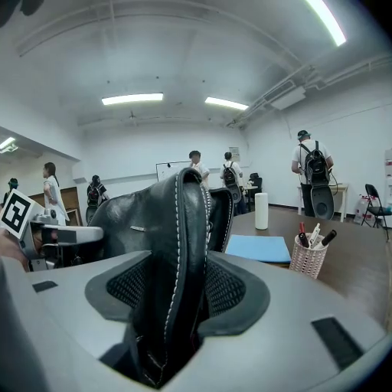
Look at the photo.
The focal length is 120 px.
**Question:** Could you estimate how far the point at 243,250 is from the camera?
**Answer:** The depth is 39.7 cm.

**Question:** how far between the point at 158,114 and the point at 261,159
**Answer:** It's about 388.0 cm.

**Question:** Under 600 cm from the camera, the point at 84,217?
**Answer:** Yes.

